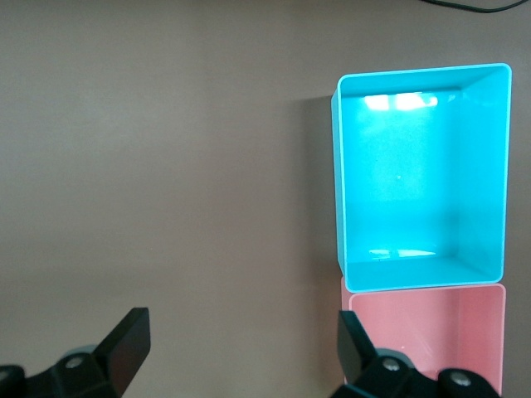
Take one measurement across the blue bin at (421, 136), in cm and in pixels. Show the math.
True span ≈ 32.3 cm
Edges: (420, 69), (429, 286)
Apparent span = √((429 - 420)² + (286 - 69)²) = 217 px
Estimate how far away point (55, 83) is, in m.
0.540
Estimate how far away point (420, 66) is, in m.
0.533
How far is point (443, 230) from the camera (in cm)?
57.9
